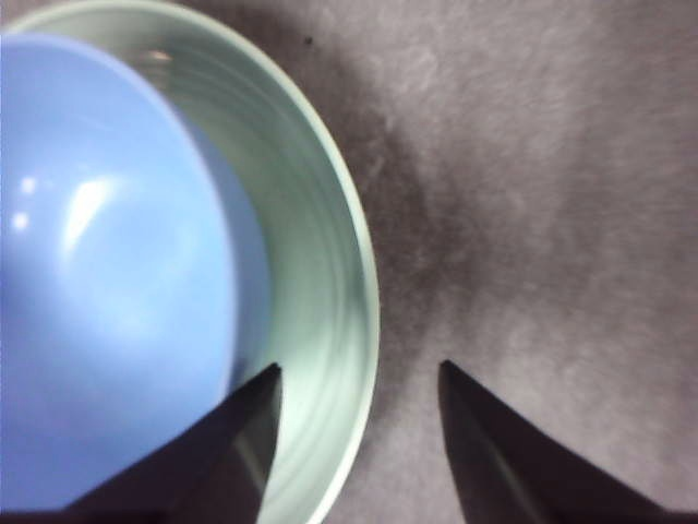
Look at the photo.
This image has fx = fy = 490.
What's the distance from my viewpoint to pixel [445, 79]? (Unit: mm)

It's roughly 154 mm from the lens.

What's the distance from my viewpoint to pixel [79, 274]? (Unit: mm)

It's roughly 178 mm from the lens.

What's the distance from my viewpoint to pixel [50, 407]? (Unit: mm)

It's roughly 165 mm from the lens.

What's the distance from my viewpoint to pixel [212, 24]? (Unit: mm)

It's roughly 147 mm from the lens.

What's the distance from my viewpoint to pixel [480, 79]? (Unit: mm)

It's roughly 151 mm from the lens.

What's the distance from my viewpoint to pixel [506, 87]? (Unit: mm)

It's roughly 149 mm from the lens.

